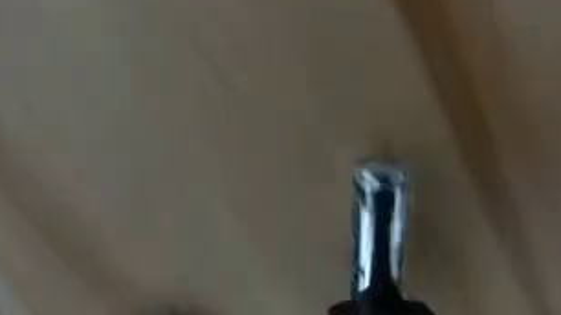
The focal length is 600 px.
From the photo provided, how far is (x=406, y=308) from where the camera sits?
98 mm

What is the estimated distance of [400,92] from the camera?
0.322ft

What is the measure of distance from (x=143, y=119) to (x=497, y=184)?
0.205 feet

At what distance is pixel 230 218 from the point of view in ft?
0.366

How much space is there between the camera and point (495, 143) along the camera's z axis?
0.099 m

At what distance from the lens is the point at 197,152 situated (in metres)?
0.107

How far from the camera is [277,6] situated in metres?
0.096

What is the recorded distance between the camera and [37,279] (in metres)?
0.123

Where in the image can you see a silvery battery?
(378, 228)

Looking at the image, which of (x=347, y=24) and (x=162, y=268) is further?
(x=162, y=268)

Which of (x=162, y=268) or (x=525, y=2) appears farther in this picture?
(x=162, y=268)

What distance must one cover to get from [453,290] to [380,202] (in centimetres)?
2.5

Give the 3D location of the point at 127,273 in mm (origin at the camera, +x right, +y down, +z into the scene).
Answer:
(-30, 23, 119)

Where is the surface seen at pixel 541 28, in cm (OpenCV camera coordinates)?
(4.1, -2.0, 9.1)

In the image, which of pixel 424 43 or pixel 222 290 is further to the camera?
pixel 222 290

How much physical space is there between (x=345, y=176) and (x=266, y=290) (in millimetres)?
29

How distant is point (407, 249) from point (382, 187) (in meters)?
0.015

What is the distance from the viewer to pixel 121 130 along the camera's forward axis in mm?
108
